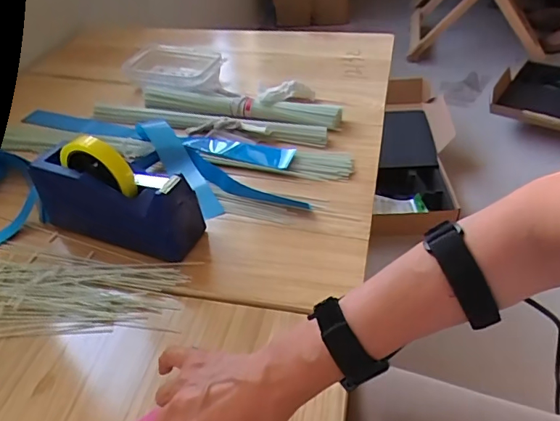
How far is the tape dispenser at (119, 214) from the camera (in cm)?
57.3
